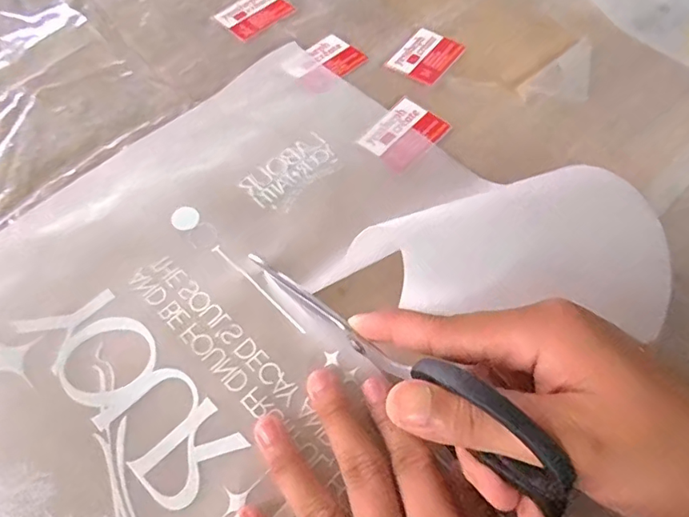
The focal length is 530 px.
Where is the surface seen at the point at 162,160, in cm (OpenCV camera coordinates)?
(-11.0, -5.9, 31.9)

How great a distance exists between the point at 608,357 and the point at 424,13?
1.044 ft

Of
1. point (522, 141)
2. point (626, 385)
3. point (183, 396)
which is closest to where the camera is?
point (626, 385)

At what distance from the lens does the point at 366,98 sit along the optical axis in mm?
353

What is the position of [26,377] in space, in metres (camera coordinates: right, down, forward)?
(-0.151, 0.056, 0.251)

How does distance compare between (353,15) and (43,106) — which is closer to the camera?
(43,106)

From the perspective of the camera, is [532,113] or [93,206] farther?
[532,113]

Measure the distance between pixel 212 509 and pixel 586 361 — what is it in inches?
6.57

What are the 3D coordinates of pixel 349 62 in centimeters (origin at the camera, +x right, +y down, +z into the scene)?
(0.3, -13.9, 37.3)

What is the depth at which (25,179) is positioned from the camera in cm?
31.4

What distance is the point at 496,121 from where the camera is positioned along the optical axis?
34.4 centimetres

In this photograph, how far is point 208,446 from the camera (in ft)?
0.800

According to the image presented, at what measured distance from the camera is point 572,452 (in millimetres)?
167

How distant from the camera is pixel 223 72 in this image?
1.193 ft

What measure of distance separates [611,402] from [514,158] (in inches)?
7.66

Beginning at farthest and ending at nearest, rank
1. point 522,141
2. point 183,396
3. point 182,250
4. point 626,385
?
point 522,141 > point 182,250 > point 183,396 > point 626,385

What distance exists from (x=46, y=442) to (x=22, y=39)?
29.1 centimetres

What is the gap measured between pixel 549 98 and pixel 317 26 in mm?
173

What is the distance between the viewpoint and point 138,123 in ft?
1.110

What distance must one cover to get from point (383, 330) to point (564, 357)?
0.243 feet

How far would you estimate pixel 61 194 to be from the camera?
0.308 metres

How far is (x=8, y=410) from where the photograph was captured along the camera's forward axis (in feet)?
0.798
